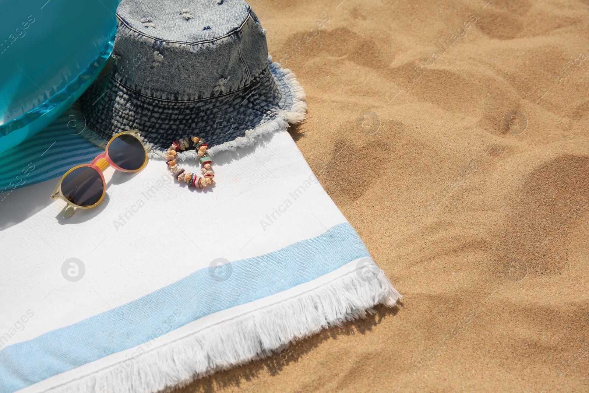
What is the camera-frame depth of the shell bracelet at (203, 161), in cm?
95.8
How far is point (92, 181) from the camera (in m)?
0.938
